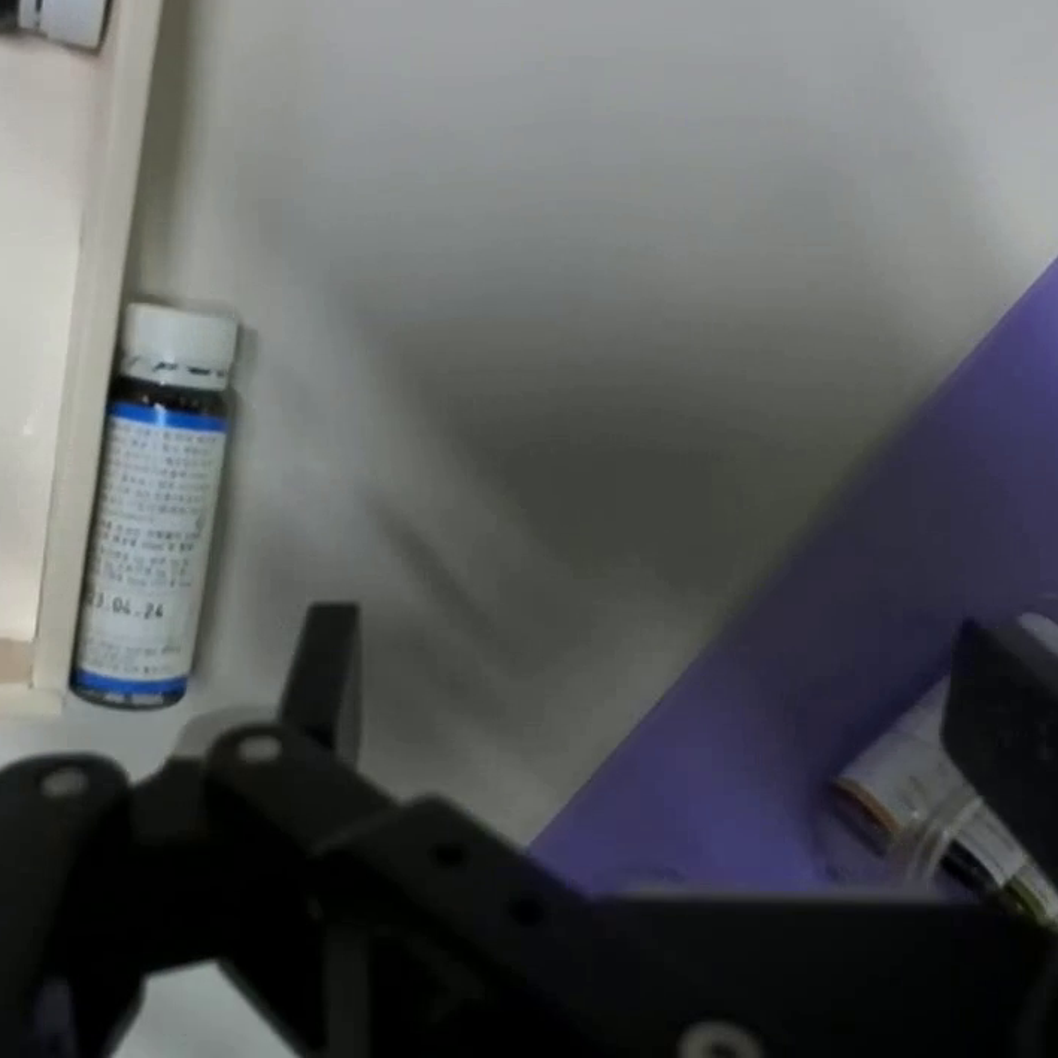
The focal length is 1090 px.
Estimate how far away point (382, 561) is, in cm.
25.5
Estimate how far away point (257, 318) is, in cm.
23.4
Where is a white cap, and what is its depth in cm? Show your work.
Pixel: (173, 343)
Edges: (119, 337), (234, 356)
Size in pixels = √((234 - 119)² + (356 - 337)²) = 117 px
Real size ≈ 2.2 cm
Depth = focal length · real size / size in pixels = 1090 · 2.2 / 117 = 20.5 cm
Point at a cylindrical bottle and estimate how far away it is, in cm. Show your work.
Pixel: (167, 426)
Edges: (128, 706), (182, 310)
Size in pixels = √((182 - 128)² + (706 - 310)²) = 400 px
Real size ≈ 8.3 cm
Depth = focal length · real size / size in pixels = 1090 · 8.3 / 400 = 22.6 cm
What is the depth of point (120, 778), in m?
0.11
